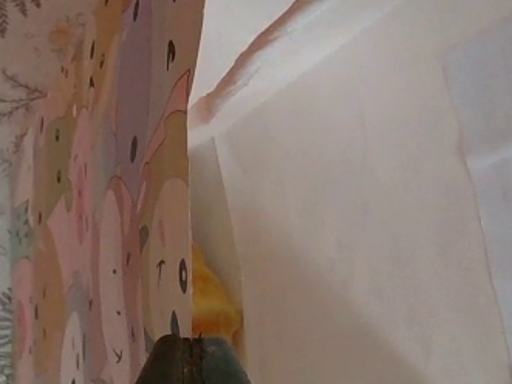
Q1. How far should the hand move laterally to line up with the bag at (416, 203)?
A1. 8.7 centimeters right.

Q2. How far forward along the gripper's axis does the bag at (416, 203) sit relative to the gripper's fingertips?
A2. The bag at (416, 203) is 12.5 centimeters ahead.

